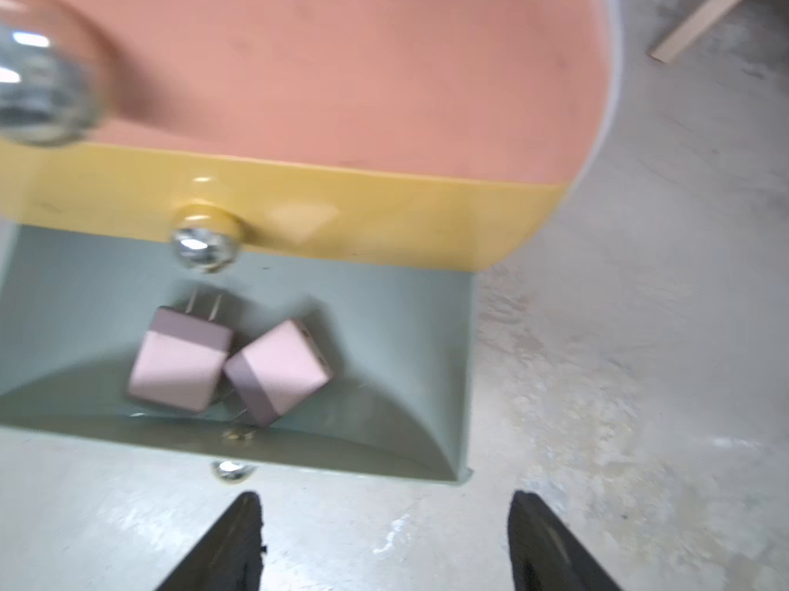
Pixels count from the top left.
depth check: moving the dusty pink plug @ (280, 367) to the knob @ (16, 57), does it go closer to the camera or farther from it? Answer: closer
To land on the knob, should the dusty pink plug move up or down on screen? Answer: up
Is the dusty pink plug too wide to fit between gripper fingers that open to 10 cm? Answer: No
